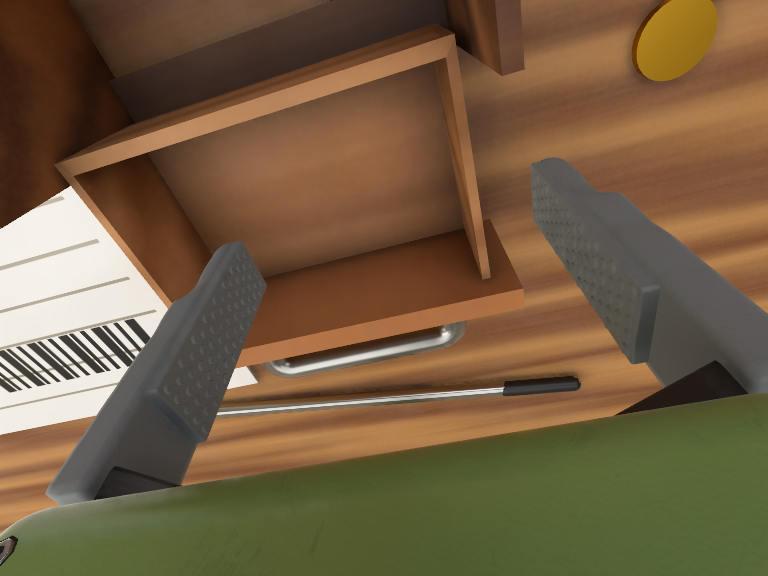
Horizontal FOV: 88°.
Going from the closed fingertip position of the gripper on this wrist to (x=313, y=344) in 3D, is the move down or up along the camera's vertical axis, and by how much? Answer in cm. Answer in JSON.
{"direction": "down", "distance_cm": 5.0}

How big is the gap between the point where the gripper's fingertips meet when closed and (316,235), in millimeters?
103

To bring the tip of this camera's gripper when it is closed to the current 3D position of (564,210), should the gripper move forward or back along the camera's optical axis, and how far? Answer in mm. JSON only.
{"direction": "back", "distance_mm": 40}

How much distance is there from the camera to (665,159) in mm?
232

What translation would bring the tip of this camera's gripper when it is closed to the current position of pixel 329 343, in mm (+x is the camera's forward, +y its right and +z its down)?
(57, -28, 49)

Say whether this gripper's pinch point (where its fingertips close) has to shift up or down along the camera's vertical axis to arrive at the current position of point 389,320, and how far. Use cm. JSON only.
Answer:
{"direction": "down", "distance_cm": 3.7}

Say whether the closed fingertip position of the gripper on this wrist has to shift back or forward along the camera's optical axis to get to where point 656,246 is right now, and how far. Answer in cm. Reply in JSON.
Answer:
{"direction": "back", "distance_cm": 6.4}

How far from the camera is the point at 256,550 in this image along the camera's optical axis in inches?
1.70

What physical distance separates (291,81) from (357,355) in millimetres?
153

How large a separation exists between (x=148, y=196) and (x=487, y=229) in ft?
0.599

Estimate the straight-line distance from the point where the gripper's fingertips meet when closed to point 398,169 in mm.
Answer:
82

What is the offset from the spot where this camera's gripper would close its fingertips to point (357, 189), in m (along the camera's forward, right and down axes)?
(0.076, -0.015, -0.034)

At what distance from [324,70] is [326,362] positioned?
0.532 feet

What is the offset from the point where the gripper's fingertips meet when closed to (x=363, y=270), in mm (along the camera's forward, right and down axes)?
(87, -13, 11)

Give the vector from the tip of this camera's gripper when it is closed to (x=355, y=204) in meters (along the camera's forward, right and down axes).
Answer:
(0.081, -0.017, -0.027)

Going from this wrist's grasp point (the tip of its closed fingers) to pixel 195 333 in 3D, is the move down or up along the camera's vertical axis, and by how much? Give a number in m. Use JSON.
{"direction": "down", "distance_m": 0.034}

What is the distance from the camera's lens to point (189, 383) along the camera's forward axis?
0.102 m

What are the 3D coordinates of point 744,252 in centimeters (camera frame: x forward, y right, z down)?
(27.0, 24.6, -2.4)

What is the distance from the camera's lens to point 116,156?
0.514 ft

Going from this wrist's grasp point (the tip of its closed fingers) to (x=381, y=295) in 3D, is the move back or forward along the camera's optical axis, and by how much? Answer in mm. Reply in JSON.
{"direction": "forward", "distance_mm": 63}
